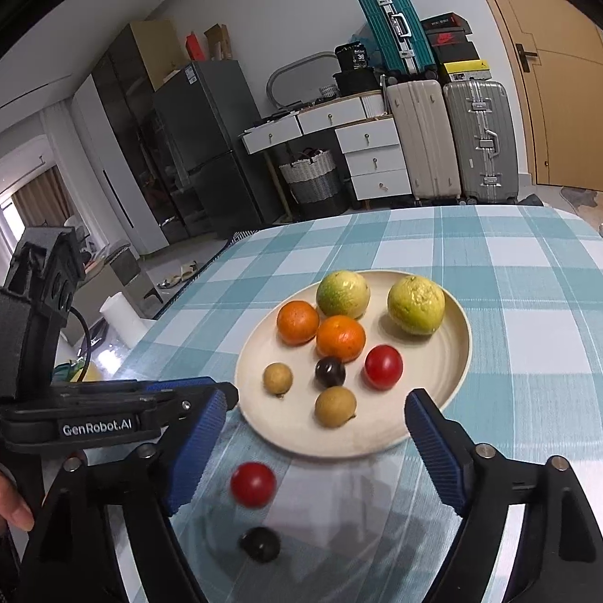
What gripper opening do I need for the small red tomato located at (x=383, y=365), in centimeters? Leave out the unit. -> 3.1
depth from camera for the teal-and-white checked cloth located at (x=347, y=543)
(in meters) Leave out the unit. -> 0.137
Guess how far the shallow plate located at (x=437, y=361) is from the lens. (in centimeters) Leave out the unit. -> 21.6
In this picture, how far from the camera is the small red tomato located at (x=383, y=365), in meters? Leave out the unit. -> 0.203
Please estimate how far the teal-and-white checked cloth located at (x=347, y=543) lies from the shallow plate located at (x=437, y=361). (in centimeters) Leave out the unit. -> 15.4
